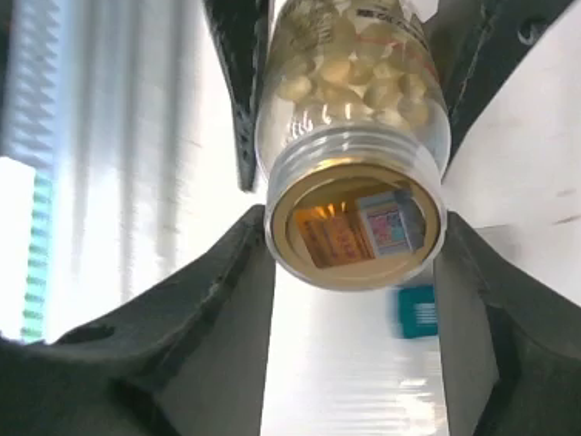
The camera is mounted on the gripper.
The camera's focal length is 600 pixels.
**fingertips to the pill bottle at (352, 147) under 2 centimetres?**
Nope

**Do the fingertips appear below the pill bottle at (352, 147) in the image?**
Yep

